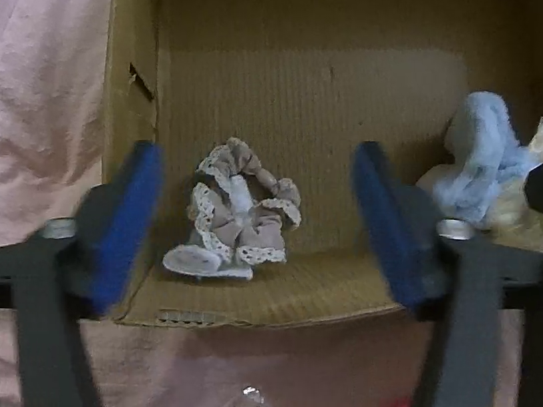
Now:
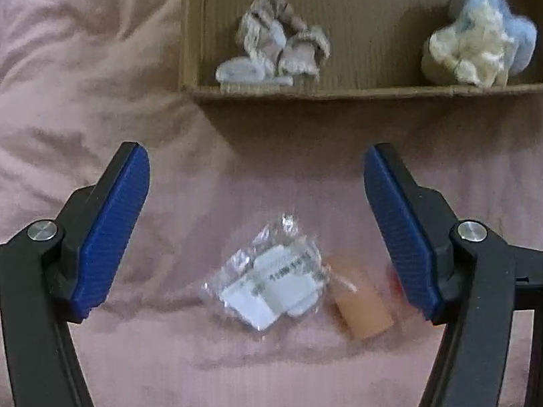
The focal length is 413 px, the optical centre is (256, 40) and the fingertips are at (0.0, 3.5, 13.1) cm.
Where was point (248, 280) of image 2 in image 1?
out of view
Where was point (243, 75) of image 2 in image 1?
[194, 264]
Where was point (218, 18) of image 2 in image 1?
[172, 169]
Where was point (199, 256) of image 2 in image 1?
out of view
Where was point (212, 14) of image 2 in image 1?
[165, 164]
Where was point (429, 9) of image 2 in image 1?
[423, 140]
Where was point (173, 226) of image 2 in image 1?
[128, 403]
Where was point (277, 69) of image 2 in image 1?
[234, 256]
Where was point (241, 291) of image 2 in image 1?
out of view
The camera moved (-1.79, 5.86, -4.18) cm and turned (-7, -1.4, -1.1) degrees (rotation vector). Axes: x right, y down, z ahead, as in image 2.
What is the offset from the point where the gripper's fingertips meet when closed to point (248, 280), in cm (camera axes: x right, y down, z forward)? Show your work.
Match in image 1: out of view, so can't triangulate
Depth ≈ 18.9 cm
Right of the camera ≈ -0.4 cm
Down from the camera ≈ 12.5 cm
Offset = (right, down, depth) - fingertips = (-0.4, 12.5, 18.9) - (0.0, 3.5, 13.1) = (-0.4, 9.0, 5.8) cm
Is that point where the fingertips would close? no
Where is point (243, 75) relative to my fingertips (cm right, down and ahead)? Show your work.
Match in image 1: (194, 264)
Lens distortion: too large to triangulate
Depth ≈ 21.2 cm
Right of the camera = (x - centre x) * depth / focal length = (243 - 256) * 21.2 / 413 = -0.7 cm
Down from the camera = (y - centre y) * depth / focal length = (75 - 40) * 21.2 / 413 = 1.8 cm
Offset = (right, down, depth) - fingertips = (-0.7, 1.8, 21.2) - (0.0, 3.5, 13.1) = (-0.7, -1.7, 8.1) cm
Is that point where the fingertips would close? no
